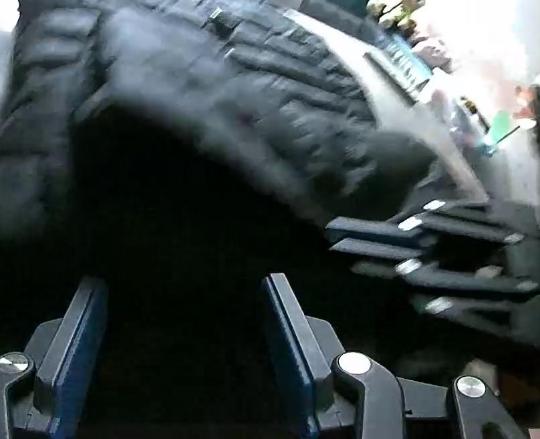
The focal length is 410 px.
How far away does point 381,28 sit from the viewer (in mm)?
2127

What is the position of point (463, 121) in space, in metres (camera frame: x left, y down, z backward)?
(-0.907, -0.416, -1.708)

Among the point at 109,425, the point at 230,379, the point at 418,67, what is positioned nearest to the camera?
the point at 109,425

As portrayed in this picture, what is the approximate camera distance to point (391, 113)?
2.306ft

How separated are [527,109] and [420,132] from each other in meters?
1.250

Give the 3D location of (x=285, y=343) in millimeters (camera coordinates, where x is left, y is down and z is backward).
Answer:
(-5, 30, -96)

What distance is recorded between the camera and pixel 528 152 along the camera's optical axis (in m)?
1.660

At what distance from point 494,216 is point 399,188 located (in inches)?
2.55

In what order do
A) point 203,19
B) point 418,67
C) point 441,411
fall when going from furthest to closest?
point 418,67 → point 203,19 → point 441,411

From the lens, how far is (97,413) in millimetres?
155

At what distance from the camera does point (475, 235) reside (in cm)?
20.2

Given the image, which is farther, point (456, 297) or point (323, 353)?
point (456, 297)

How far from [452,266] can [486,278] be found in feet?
0.091

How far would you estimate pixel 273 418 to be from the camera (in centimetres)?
20.3

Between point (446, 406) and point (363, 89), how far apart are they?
527 millimetres

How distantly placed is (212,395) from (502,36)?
2277 mm

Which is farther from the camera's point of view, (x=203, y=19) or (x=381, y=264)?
(x=203, y=19)

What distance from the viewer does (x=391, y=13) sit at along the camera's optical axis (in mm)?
2103

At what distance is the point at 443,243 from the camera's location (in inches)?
8.13

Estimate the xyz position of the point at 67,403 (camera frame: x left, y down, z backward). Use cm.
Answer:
(3.9, 3.9, -7.0)

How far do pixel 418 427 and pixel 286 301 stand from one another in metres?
0.050

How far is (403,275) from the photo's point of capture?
18.8 centimetres

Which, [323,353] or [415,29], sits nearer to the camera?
[323,353]
